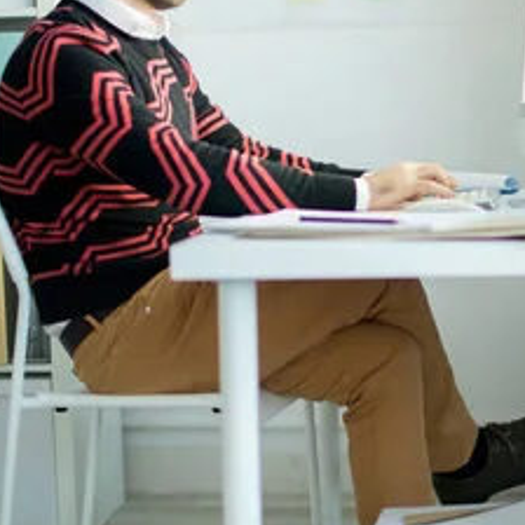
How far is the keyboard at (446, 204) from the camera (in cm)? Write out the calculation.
Opposite edges: (402, 209), (488, 200)
Actual span ≈ 11.6 cm
Apparent span = √((488 − 402)² + (209 − 200)²) = 86 px
Focal length ≈ 1320 px
Depth = focal length × actual span / apparent span = 1320 × 11.6 / 86 = 178.0 cm
